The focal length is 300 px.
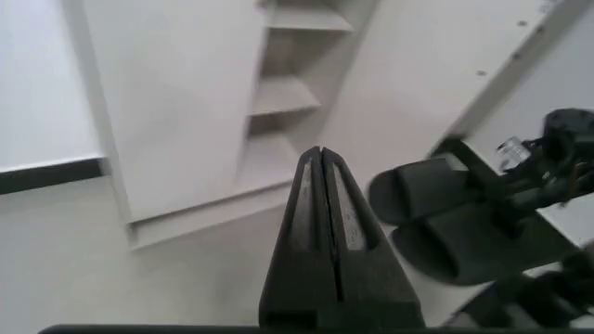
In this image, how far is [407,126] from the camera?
1.748ft

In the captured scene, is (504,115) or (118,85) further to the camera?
(504,115)

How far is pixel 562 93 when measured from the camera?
1.040 m

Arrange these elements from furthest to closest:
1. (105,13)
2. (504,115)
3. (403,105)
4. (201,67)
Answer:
(504,115) → (403,105) → (201,67) → (105,13)

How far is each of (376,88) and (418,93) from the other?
0.078 meters

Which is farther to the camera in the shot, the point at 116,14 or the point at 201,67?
the point at 201,67

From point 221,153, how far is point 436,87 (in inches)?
14.43

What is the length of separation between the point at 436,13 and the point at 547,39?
3.025 feet

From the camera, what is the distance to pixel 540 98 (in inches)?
43.22

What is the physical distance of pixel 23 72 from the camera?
1.592 feet

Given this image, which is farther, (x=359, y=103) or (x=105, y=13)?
(x=359, y=103)

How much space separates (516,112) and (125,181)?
136.8 cm

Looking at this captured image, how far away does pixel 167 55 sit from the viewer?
14.01 inches

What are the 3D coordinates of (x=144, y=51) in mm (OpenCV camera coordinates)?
(-171, -136, 338)

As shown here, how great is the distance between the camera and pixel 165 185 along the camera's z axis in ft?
1.622

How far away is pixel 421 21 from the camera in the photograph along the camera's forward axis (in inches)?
17.46

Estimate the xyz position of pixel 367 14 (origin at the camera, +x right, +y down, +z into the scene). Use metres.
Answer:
(0.119, -0.263, 0.498)

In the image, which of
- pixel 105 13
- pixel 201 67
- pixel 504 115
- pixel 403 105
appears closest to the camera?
pixel 105 13

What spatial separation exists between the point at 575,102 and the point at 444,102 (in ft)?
3.040

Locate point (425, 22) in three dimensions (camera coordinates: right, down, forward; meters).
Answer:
(0.193, -0.221, 0.441)

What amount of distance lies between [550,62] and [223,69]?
1212mm

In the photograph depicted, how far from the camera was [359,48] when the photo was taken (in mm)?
532

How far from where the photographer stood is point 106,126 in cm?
37.5
